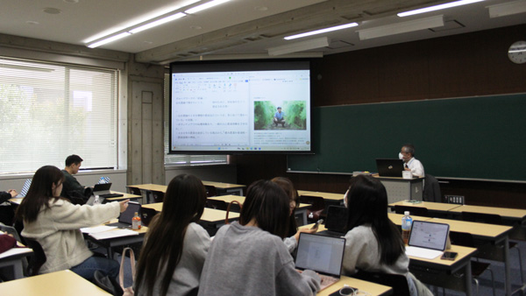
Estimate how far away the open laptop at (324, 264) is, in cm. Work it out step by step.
Opposite edges: (321, 234), (321, 290)
Actual size ≈ 30.9 cm
Size in the image = 290 − 234 = 56 px
Focal length ≈ 400 px
Distance from the camera = focal length × actual size ÷ size in the image = 400 × 30.9 ÷ 56 = 220.7 cm
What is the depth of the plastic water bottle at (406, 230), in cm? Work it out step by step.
Opposite edges: (407, 211), (406, 245)
Actual size ≈ 27.1 cm
Size in the image = √((407 − 406)² + (245 − 211)²) = 34 px
Distance from the camera = focal length × actual size ÷ size in the image = 400 × 27.1 ÷ 34 = 318.8 cm
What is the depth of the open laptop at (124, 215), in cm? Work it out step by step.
Opposite edges: (138, 202), (120, 226)
Actual size ≈ 29.4 cm
Size in the image = √((138 − 120)² + (226 − 202)²) = 30 px
Distance from the camera = focal length × actual size ÷ size in the image = 400 × 29.4 ÷ 30 = 392.0 cm
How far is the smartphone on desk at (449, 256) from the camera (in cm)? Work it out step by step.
Opposite edges: (442, 254), (457, 256)
Actual size ≈ 10.1 cm
Size in the image = √((457 − 442)² + (256 − 254)²) = 15 px
Distance from the camera = focal length × actual size ÷ size in the image = 400 × 10.1 ÷ 15 = 269.3 cm
